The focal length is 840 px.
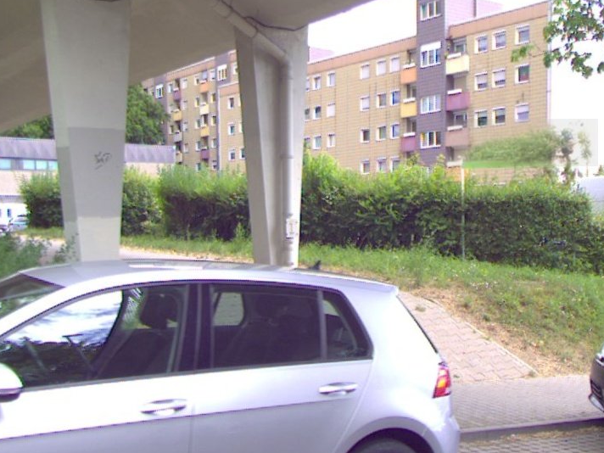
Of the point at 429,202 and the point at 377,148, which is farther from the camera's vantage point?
the point at 377,148

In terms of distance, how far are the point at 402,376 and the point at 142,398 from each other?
142cm

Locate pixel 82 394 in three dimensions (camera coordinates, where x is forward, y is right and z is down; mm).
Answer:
(3471, -917, 675)

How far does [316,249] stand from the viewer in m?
15.1

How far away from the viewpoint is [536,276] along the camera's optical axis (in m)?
12.7

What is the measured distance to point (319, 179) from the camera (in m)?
17.1

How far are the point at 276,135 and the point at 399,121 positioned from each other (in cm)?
5758

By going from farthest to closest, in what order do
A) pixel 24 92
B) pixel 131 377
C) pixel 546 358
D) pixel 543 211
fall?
pixel 24 92 > pixel 543 211 > pixel 546 358 > pixel 131 377

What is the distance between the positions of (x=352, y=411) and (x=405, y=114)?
66.3 metres

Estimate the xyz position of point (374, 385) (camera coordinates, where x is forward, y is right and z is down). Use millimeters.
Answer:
(4283, 378, 794)

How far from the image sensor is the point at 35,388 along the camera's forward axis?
3399 millimetres

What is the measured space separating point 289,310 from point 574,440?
10.2ft

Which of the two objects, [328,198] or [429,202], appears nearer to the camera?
[429,202]

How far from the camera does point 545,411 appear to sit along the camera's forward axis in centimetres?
776

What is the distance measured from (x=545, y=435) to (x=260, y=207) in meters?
6.38

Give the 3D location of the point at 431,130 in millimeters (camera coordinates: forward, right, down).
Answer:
(65835, 10132, -7161)

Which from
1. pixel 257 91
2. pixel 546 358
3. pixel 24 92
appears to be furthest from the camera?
pixel 24 92

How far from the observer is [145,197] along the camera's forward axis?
80.3 ft

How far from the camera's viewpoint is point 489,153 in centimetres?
1489

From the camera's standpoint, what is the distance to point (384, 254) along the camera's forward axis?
549 inches

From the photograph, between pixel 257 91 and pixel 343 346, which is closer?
pixel 343 346

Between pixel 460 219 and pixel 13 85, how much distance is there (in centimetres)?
1060

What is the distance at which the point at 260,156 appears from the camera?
1257cm
